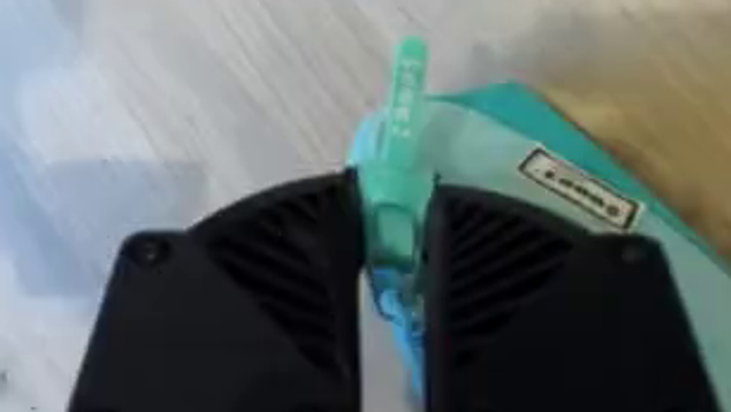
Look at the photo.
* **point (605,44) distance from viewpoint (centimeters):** 26.4
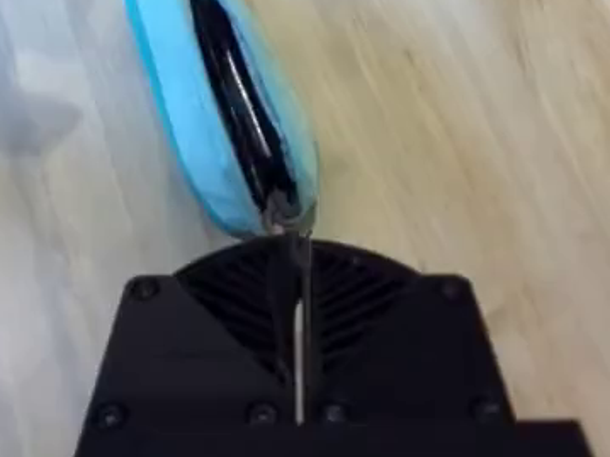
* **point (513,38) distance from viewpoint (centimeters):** 48.7
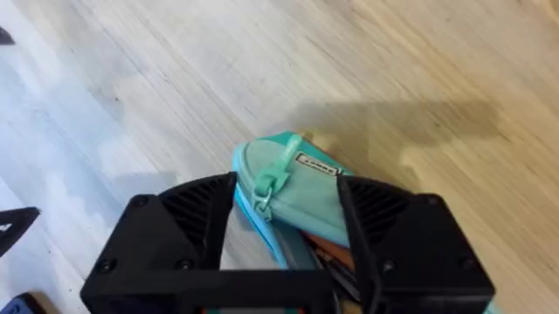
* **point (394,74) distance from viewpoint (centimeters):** 25.9
